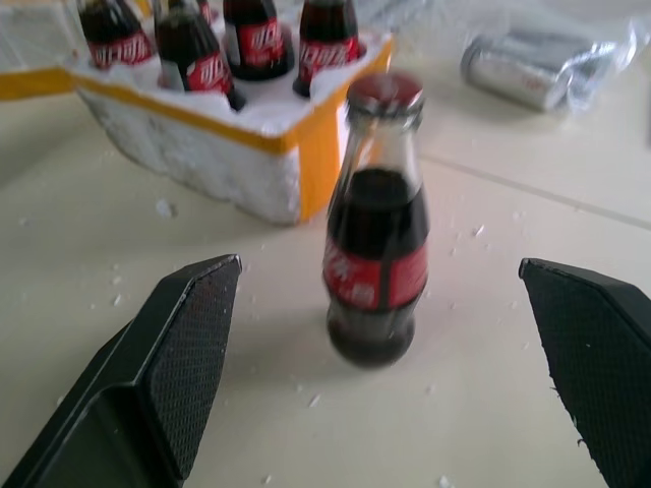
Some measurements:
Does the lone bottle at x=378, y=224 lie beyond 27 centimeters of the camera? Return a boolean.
false
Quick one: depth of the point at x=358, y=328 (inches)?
Around 8.7 inches.
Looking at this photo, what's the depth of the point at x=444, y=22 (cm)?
It's about 46.2 centimeters away.
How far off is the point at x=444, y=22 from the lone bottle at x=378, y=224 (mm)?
That's roughly 404 millimeters.
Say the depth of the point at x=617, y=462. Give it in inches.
Around 2.6 inches.
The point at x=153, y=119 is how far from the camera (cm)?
That's 30.5 centimeters.
